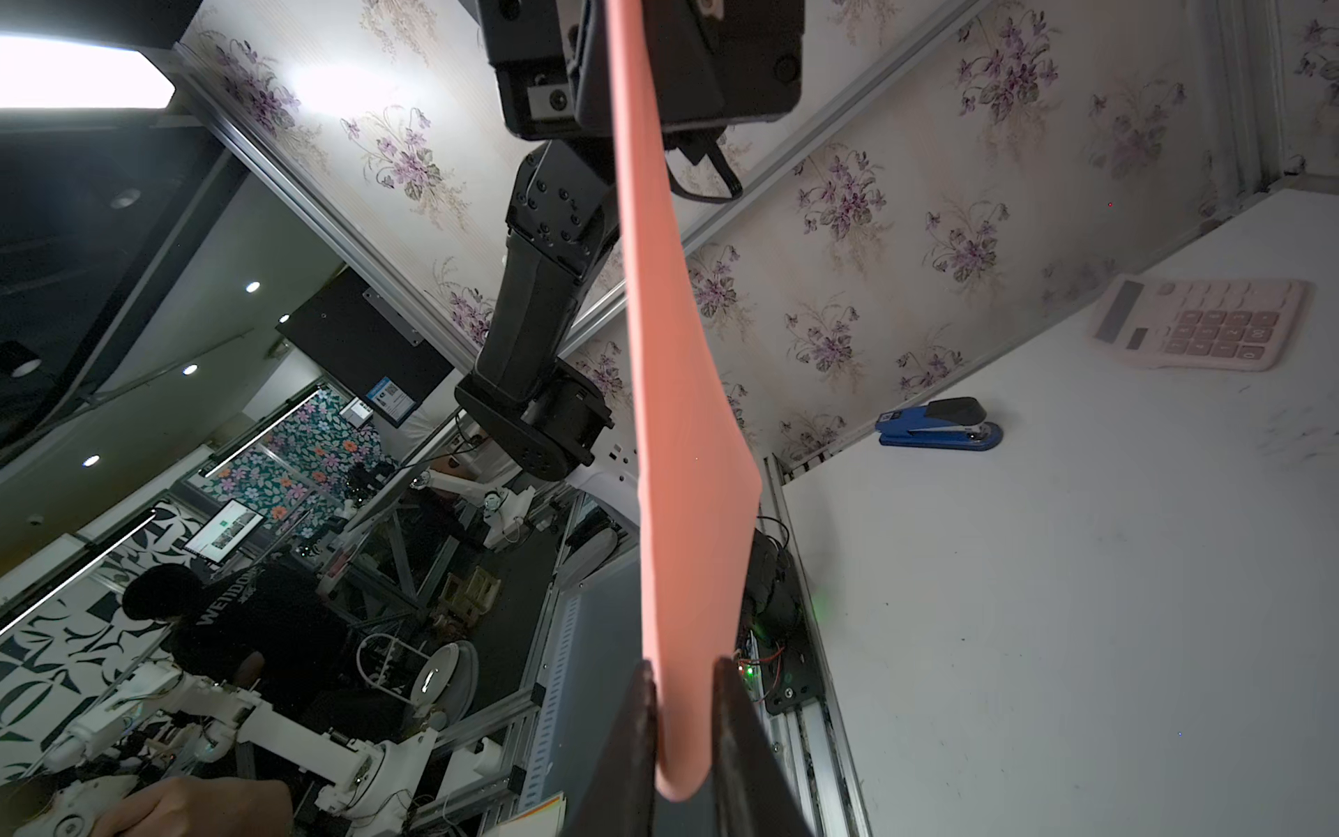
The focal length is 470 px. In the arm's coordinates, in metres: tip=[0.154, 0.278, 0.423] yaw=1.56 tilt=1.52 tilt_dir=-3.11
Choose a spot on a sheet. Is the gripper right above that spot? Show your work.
Sheet: pixel (681, 436)
Spot straight below the gripper: (677, 683)
Gap right in the picture ≈ 0.024 m
Gap up in the picture ≈ 0.027 m
Picture right, in the arm's axes = (cos(yaw), sin(yaw)) = (cos(1.56), sin(1.56)) = (0.011, 1.000)
Picture up, in the arm's axes = (-sin(yaw), cos(yaw)) = (-1.000, 0.011)
Move = gap right · picture right + gap up · picture up = 0.024 · (0.011, 1.000) + 0.027 · (-1.000, 0.011) = (-0.027, 0.024) m
Target = tip + move = (0.154, 0.278) + (-0.027, 0.024) = (0.127, 0.302) m
Length of the move = √((-0.027)² + 0.024²) = 0.036 m
Lined up (within 0.02 m)? 0.036 ≥ 0.02, so no
